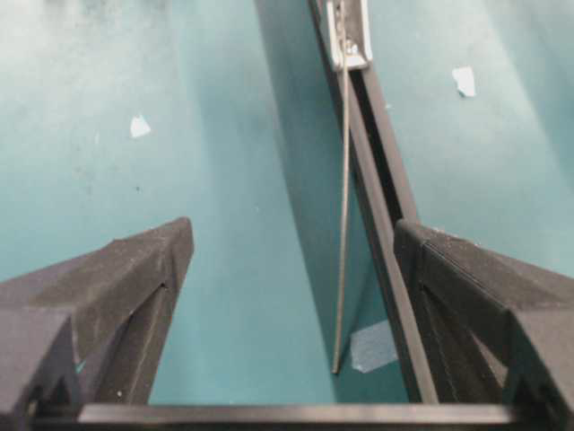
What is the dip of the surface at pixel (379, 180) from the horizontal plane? Roughly 19 degrees.
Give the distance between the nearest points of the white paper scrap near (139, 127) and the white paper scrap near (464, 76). Roughly 17 cm.
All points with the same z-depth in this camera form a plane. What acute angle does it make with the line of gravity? Roughly 66 degrees.
